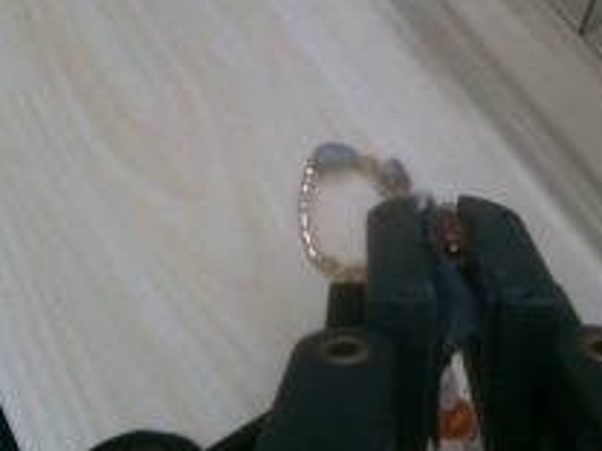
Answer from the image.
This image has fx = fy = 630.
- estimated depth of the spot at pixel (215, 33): 0.187m
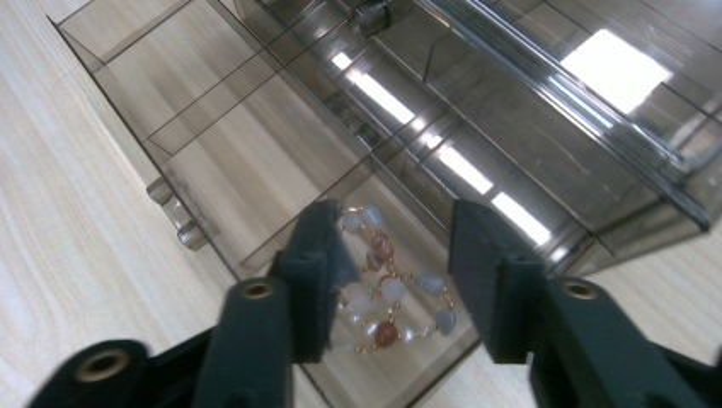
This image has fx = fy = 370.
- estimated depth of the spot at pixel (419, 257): 0.179m
